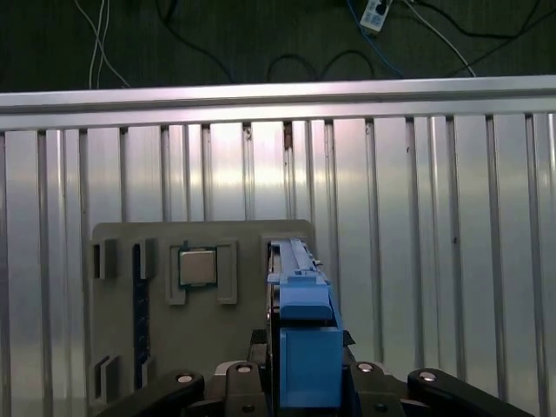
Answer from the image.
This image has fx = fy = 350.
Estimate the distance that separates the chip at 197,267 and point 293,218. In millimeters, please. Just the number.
100
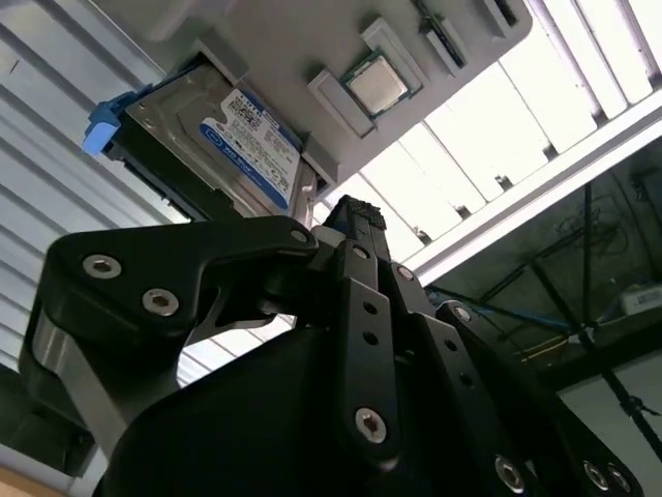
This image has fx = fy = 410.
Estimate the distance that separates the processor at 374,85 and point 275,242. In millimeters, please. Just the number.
210
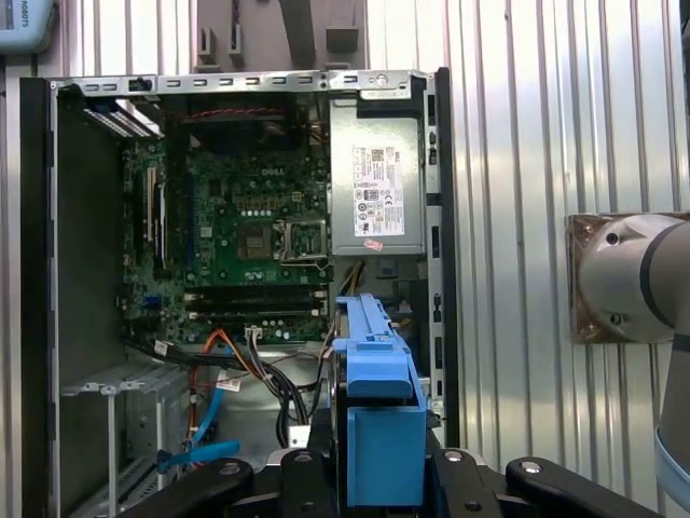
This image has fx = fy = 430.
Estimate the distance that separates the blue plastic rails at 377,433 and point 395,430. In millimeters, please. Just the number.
5
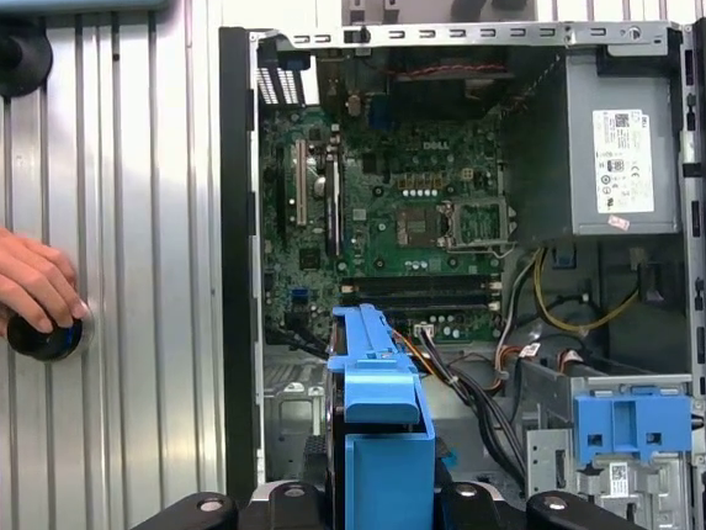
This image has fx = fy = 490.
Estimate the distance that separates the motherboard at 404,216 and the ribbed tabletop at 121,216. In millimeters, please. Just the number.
301
